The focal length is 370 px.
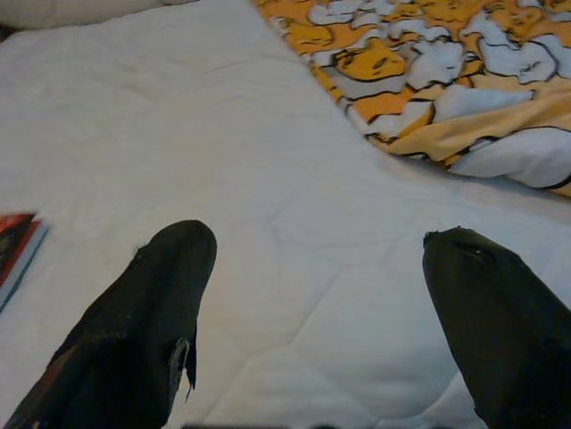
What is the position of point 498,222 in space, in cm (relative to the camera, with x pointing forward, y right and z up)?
(34.7, 20.0, -0.7)

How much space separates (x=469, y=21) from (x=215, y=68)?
47.9 centimetres

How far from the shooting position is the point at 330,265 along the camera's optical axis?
0.34 m

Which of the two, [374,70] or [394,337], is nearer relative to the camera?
[394,337]

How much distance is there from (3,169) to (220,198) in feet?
1.11

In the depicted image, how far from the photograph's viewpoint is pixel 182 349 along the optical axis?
78 millimetres

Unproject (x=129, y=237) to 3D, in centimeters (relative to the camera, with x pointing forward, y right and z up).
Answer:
(38.7, -17.1, -2.3)

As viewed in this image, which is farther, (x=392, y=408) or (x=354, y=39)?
(x=354, y=39)

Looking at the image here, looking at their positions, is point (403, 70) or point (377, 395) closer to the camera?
point (377, 395)

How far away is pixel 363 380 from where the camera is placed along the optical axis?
0.29 meters

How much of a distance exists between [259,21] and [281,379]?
31.04 inches

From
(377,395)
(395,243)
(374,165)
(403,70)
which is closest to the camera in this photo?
(377,395)

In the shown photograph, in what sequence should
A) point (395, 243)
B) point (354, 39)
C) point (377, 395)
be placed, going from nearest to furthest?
point (377, 395) → point (395, 243) → point (354, 39)

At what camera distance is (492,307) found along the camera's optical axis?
0.228 ft

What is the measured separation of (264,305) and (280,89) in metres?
0.39

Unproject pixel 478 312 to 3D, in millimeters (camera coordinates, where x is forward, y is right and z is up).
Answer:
(74, 39, -20)

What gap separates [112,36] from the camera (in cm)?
86.7

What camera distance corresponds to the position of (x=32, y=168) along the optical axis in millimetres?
499

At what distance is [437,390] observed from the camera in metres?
0.29

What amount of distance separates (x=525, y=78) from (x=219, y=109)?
0.44 m

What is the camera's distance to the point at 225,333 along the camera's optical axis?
11.99 inches

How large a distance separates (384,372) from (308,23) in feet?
2.36

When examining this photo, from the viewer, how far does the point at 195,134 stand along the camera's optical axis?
0.52 metres
